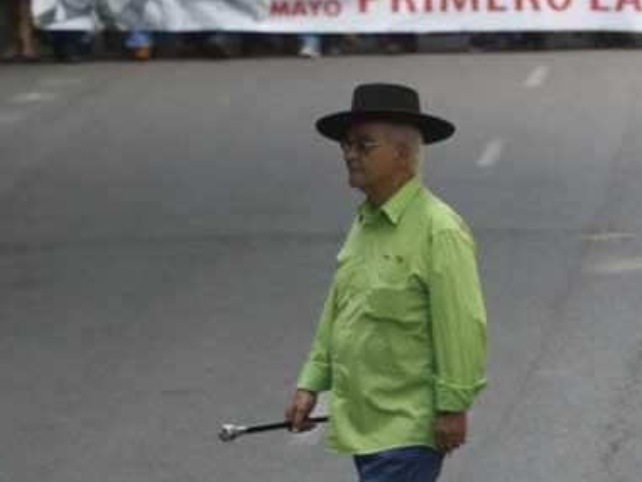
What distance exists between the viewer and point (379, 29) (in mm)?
25740

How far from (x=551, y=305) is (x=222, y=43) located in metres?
12.0

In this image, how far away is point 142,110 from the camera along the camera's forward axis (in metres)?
22.4

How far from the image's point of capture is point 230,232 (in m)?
17.0

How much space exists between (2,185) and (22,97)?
14.3 feet

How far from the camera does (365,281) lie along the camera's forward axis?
865 centimetres

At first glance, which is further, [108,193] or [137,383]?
[108,193]

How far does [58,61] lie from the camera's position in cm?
2616

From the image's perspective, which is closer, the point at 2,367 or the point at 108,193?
the point at 2,367

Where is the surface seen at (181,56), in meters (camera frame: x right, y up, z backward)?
(-1.03, 1.36, -26.37)

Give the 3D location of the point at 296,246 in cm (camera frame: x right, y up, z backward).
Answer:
(-11, -2, -1653)

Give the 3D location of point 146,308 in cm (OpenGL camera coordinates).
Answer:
(-73, -28, -1501)

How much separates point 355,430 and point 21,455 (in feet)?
11.8

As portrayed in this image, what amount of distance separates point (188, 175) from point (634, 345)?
5910mm

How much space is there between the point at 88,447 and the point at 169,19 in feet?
46.5

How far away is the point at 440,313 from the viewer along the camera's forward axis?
854cm

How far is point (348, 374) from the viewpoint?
866 cm

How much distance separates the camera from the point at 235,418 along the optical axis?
41.5 ft

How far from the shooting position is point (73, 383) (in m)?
13.4

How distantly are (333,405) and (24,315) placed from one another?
250 inches
